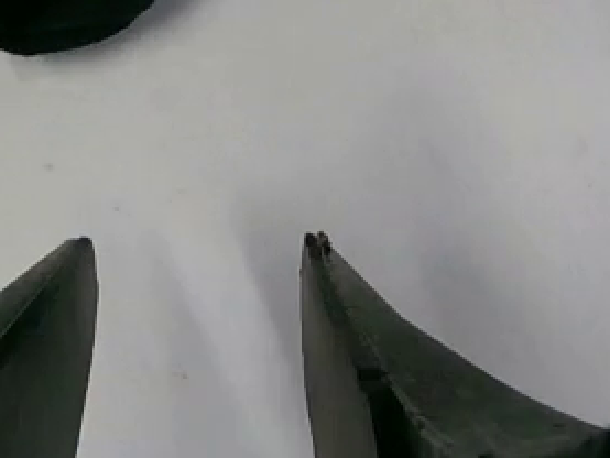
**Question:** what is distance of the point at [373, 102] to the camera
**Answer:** roughly 19.3 cm

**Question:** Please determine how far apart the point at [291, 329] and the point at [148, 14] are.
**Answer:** roughly 8.3 cm

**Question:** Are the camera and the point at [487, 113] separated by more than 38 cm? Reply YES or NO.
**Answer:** NO

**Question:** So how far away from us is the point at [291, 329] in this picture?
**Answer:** roughly 21.6 cm

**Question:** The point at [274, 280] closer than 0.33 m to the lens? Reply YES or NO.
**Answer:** YES

